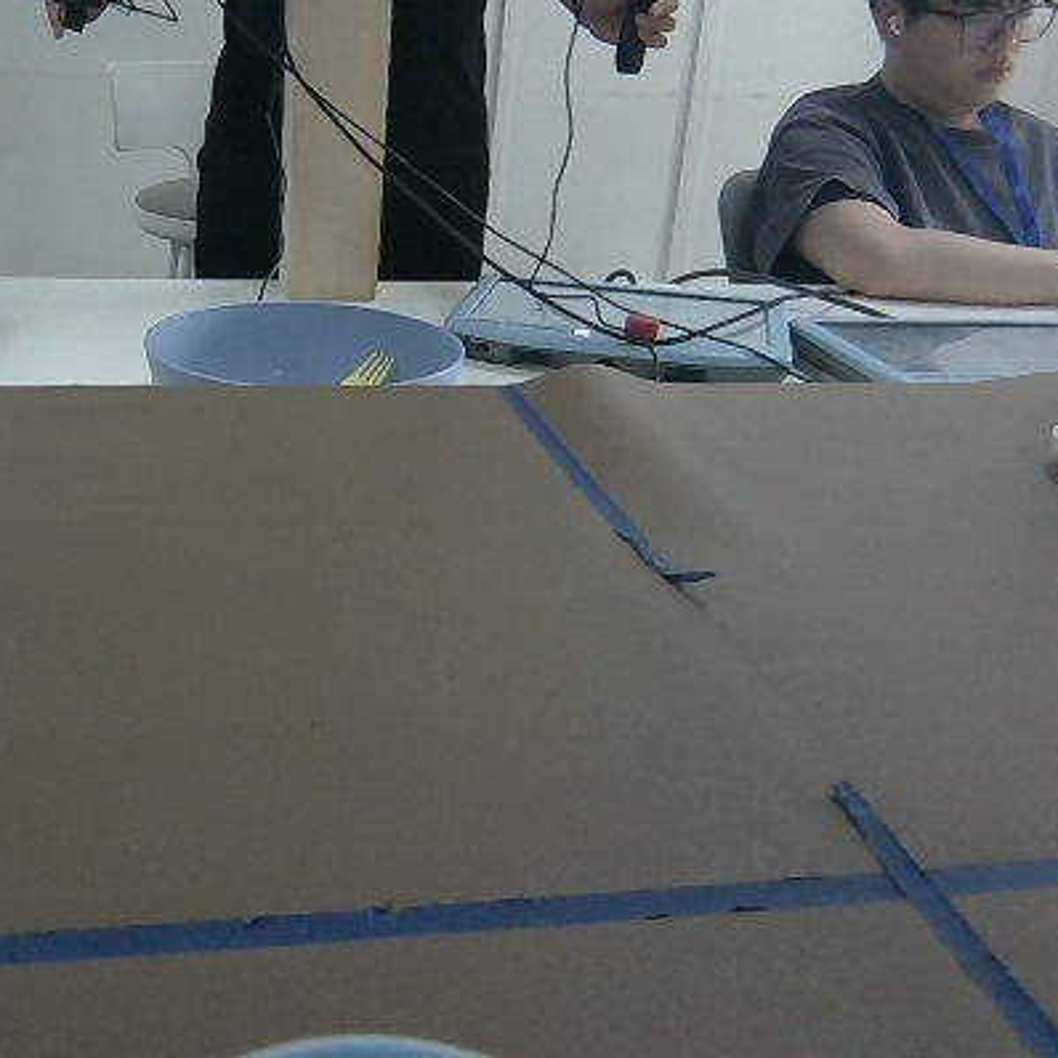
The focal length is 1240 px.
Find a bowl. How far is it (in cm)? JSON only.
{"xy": [261, 341], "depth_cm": 82.9}
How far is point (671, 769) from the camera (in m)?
0.351
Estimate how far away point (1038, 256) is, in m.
1.373
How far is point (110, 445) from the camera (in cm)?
56.9
